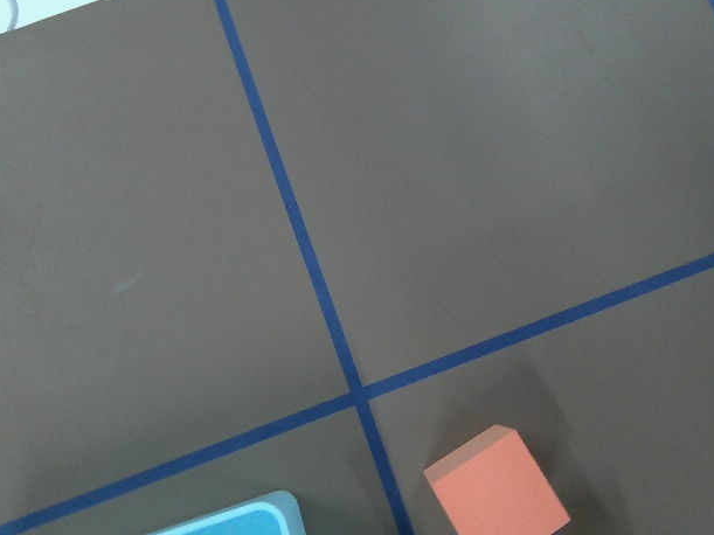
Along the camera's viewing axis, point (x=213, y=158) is 45.4 cm out.
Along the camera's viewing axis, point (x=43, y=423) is 41.1 cm out.
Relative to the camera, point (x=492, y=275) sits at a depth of 42.9 cm.
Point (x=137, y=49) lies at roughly 47.7 cm from the camera.
